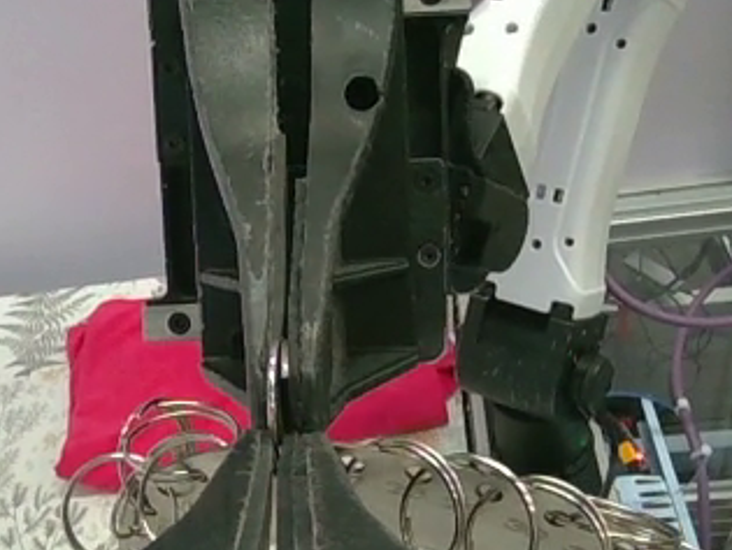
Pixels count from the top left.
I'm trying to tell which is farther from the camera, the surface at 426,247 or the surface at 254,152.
surface at 426,247
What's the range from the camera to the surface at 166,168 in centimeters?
22.1
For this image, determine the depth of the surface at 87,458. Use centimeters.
66.4
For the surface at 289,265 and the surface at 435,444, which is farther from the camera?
surface at 435,444
